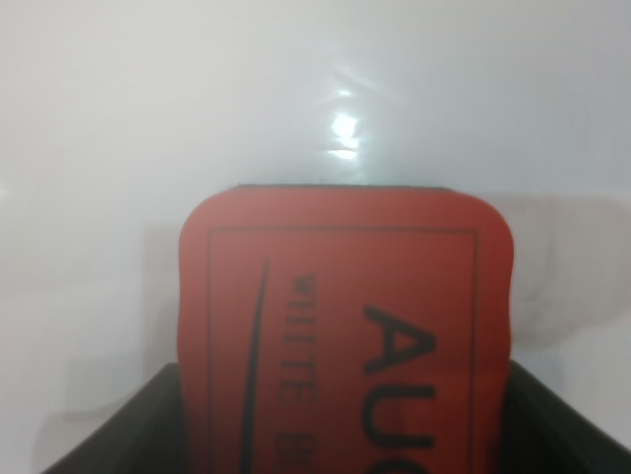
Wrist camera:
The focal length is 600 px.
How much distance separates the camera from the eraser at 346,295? Approx. 9.0 cm
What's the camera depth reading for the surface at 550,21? Approx. 11.4 cm
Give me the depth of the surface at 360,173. Approx. 11.7 cm
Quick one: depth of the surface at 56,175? Approx. 11.6 cm
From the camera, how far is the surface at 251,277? Approx. 9.0 cm
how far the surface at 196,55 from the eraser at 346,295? Approx. 5.6 cm
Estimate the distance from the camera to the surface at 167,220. Approx. 11.7 cm
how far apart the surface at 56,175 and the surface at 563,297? Approx. 10.2 cm
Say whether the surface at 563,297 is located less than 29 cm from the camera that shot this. Yep
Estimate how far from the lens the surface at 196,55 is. Approx. 11.4 cm
